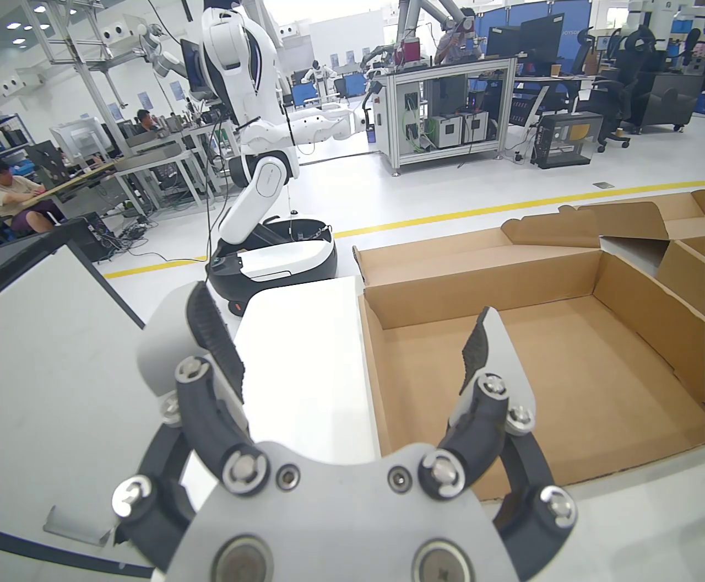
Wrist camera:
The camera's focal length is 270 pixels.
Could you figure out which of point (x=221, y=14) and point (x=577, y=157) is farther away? Point (x=577, y=157)
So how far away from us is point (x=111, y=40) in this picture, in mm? 2892 mm
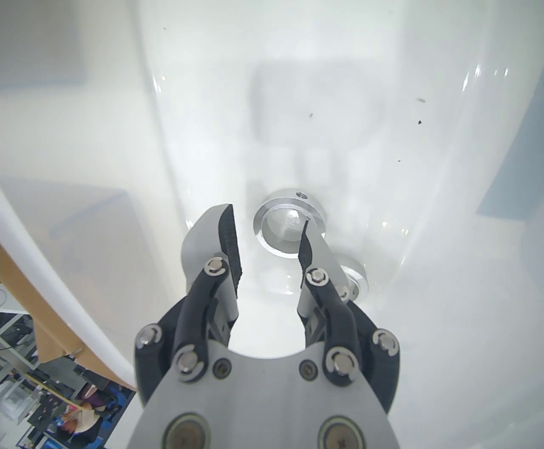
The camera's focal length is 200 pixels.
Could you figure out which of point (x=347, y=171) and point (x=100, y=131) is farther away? Point (x=100, y=131)
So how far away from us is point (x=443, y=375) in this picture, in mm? 213 mm
